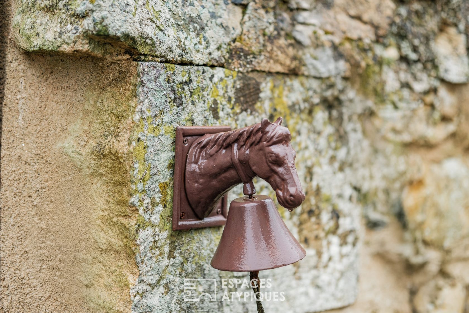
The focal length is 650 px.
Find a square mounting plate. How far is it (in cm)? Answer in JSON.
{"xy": [180, 194], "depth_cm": 85.7}
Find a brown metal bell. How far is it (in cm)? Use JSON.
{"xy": [255, 238], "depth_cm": 78.6}
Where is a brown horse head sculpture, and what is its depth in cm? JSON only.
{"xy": [242, 165], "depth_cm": 79.8}
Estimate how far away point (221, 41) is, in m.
0.916
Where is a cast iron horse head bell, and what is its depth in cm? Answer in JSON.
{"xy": [247, 211], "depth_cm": 79.5}
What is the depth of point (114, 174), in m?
0.843
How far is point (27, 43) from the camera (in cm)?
88.7
